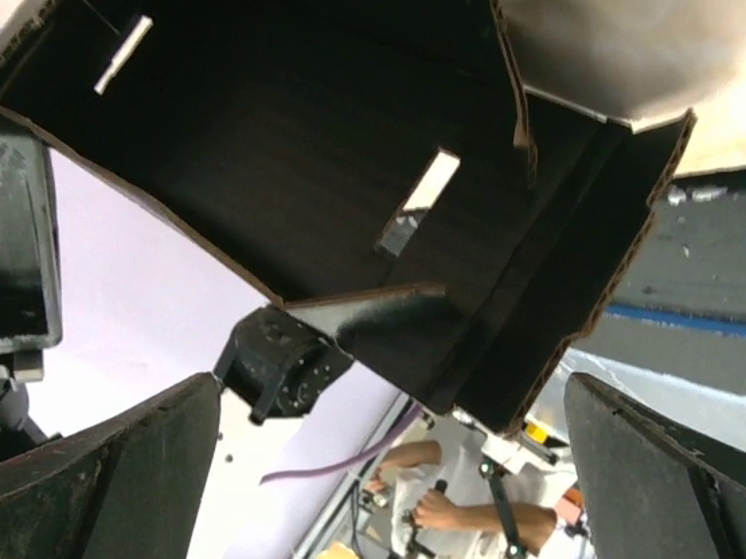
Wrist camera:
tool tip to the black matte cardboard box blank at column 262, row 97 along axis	7.4 centimeters.
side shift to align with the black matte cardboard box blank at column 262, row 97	Left: 3.8 centimeters.
